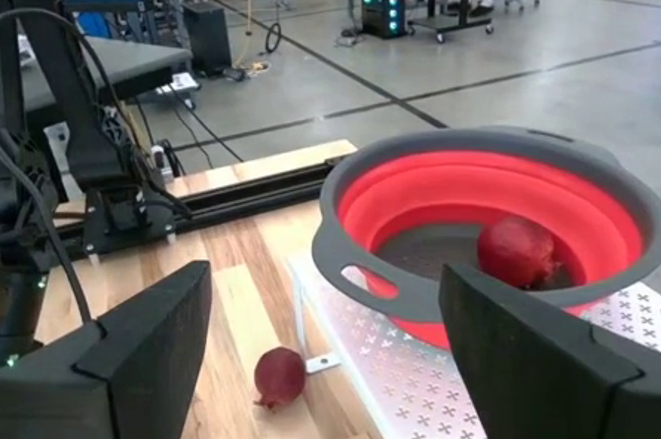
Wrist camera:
Prompt: What lateral offset do the fingertips have to make up to be aligned with the red fruit @ column 282, row 368 (cm)? Tell me briefly.
Response: Around 0.9 centimeters to the left.

Prompt: In the tool frame, where vertically is the red fruit @ column 282, row 368 compared with the gripper's line of pointing (cm)? Tell me briefly.
Response: 23.6 centimeters down.

Prompt: How far is it, along the gripper's heading, from the fingertips to the red fruit @ column 282, row 368 (cm)? Answer in a sentence.
Response: It's 24.9 centimeters.

